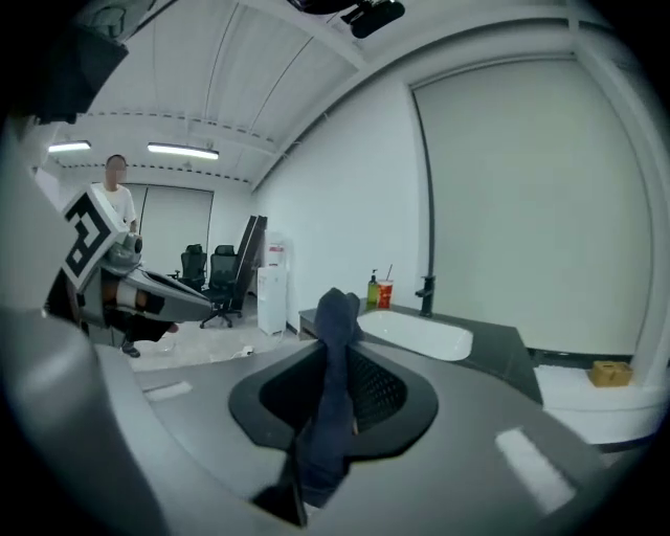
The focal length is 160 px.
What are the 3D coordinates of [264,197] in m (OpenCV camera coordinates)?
(-1.437, -1.293, 2.691)

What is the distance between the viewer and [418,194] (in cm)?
81.0

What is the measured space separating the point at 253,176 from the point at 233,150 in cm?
95.3

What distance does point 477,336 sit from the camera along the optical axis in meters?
0.433

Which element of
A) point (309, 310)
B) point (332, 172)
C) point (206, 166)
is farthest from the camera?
point (206, 166)

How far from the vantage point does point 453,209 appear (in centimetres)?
80.0

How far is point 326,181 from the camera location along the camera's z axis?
139.6 centimetres

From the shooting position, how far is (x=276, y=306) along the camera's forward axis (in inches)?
71.70

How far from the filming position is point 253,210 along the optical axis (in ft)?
10.362

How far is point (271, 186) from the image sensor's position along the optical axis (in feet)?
7.977

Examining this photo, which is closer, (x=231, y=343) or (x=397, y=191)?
(x=397, y=191)

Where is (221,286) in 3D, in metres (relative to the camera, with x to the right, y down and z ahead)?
(-1.733, 0.317, 1.970)

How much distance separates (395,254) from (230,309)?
2.470 m

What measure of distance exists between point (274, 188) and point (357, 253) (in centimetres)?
205.3

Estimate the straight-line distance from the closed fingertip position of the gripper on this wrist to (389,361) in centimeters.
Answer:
4.7

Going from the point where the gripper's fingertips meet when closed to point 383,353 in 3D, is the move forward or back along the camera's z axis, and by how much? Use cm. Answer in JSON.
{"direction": "back", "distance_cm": 2.2}

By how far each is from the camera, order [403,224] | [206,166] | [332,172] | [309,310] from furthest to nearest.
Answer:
1. [206,166]
2. [332,172]
3. [403,224]
4. [309,310]

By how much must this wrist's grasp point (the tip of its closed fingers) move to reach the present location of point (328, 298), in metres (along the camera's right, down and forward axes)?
(-0.001, -0.029, 0.001)

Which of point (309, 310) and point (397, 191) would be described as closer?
point (309, 310)

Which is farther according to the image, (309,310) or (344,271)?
(344,271)

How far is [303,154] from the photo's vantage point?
68.62 inches

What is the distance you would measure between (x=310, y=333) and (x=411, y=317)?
44.7 cm

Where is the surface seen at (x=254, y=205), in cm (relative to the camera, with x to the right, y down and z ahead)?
(-189.2, -132.4, 313.3)

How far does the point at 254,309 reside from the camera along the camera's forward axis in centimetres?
244.2

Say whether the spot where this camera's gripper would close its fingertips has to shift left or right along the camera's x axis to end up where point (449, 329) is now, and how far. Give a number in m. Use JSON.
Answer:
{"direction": "right", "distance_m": 0.446}

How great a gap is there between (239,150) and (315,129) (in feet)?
4.681

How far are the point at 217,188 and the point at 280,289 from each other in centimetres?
296.1
